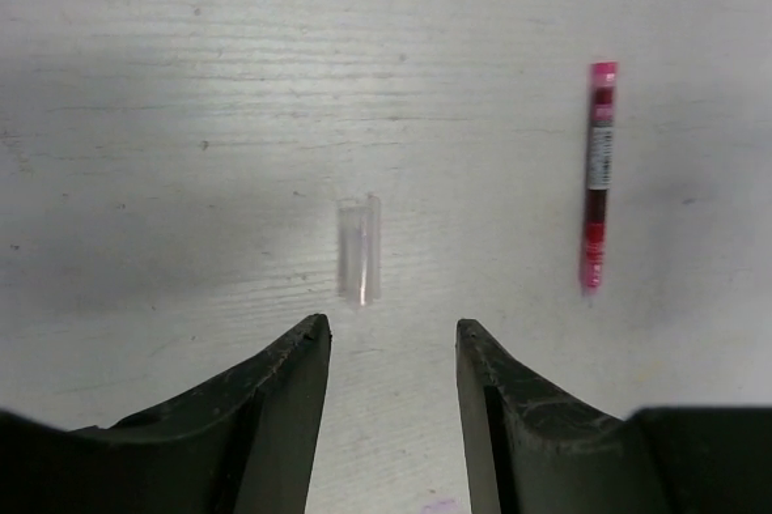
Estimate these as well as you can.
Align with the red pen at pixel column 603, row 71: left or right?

right

